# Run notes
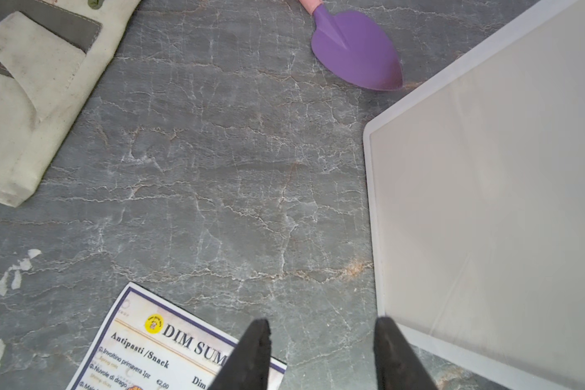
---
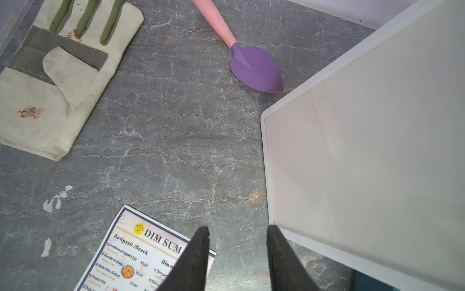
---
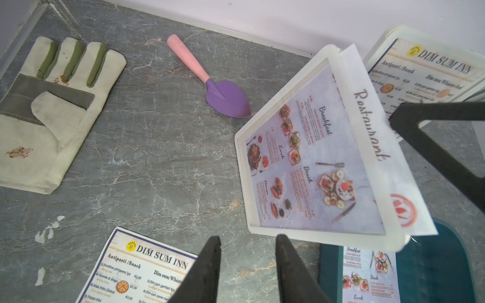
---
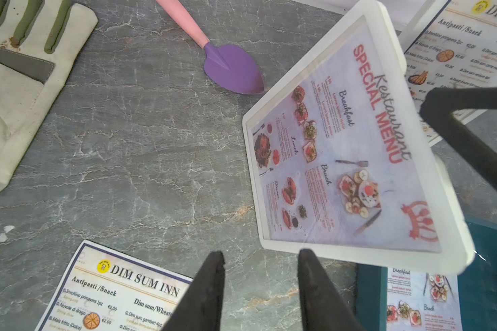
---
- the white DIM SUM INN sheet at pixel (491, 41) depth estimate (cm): 22.8
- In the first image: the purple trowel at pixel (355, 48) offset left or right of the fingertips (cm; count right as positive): +3.9
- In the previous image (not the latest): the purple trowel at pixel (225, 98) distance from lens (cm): 35.1
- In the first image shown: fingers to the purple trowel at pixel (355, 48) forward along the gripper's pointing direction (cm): 24.1
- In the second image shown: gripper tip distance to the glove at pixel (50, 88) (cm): 32.6
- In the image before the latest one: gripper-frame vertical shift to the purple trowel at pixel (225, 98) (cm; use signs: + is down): -1.6
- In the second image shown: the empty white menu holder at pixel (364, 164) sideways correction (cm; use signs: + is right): +10.3
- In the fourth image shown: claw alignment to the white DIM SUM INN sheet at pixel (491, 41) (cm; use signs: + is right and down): (+23.5, -6.4)
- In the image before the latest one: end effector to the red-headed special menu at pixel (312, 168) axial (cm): 8.7
